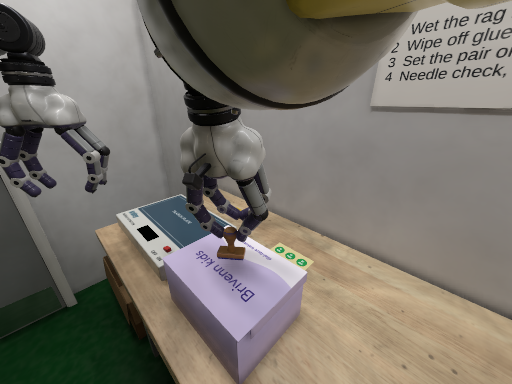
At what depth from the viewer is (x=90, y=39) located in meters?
1.29

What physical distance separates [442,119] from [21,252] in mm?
2080

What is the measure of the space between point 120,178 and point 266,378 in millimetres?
1679

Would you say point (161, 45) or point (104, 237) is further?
point (104, 237)

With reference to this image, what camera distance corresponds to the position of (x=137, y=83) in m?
1.53

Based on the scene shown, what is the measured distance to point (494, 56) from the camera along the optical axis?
434 millimetres

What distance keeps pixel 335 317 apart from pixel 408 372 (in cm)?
15.9

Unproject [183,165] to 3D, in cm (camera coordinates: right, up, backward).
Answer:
(-12.3, 4.5, -35.8)

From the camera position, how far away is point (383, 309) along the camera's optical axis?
1.824 ft

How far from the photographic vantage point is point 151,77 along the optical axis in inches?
60.85

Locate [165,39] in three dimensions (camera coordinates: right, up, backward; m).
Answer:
(-0.047, 0.080, -0.110)

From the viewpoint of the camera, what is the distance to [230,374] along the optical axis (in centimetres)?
41.8

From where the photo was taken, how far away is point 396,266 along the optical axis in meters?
0.70

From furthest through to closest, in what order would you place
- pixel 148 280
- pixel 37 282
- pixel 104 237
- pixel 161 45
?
pixel 37 282 > pixel 104 237 > pixel 148 280 > pixel 161 45

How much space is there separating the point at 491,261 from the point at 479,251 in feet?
0.10

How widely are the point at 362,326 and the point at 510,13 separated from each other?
28.30 inches

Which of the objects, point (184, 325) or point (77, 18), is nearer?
point (184, 325)

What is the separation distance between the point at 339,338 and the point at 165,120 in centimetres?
165.4

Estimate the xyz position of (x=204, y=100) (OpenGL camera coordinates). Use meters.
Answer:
(-0.070, 0.125, -0.288)

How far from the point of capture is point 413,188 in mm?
602

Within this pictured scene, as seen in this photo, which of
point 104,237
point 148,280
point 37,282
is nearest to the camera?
point 148,280

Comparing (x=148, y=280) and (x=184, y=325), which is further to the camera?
(x=148, y=280)

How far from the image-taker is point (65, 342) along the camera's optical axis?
129.5cm
